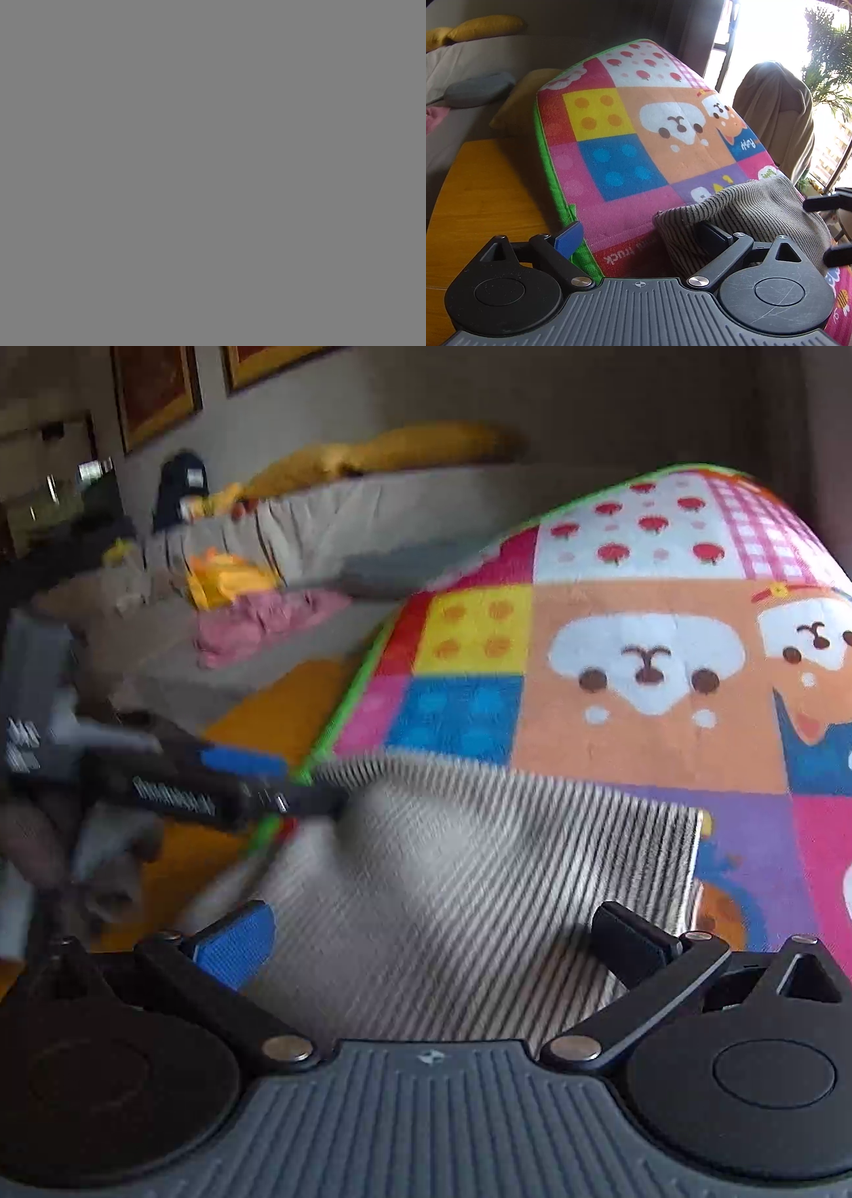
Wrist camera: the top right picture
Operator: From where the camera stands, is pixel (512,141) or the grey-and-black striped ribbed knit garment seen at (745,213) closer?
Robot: It looks like the grey-and-black striped ribbed knit garment seen at (745,213) is nearer.
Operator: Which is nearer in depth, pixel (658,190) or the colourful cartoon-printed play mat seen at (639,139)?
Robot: Pretty sure it's pixel (658,190).
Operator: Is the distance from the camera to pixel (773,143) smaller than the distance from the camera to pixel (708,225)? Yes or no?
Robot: no
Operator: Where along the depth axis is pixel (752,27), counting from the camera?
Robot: 150.5 cm or so.
